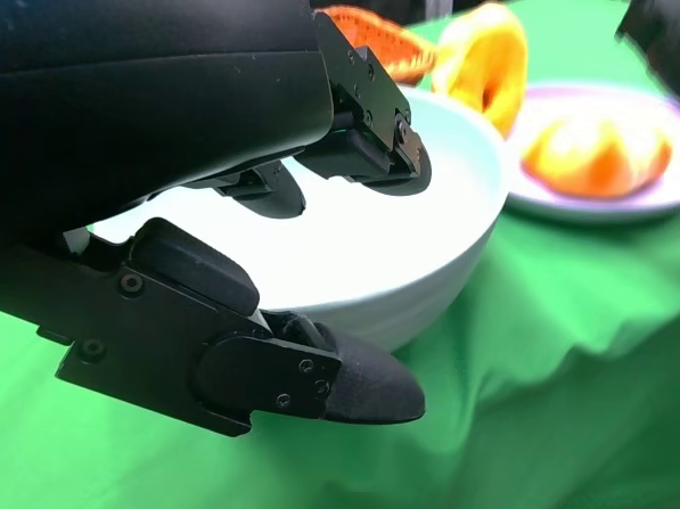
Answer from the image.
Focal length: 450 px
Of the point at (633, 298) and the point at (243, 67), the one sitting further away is the point at (633, 298).
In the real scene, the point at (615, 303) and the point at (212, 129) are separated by 27 cm, point to point.
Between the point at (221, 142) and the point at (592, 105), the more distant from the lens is the point at (592, 105).
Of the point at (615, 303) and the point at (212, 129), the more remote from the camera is the point at (615, 303).
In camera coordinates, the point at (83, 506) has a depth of 21 cm.
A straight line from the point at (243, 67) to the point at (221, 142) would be 1 cm long.
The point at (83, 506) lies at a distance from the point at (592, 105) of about 48 cm.
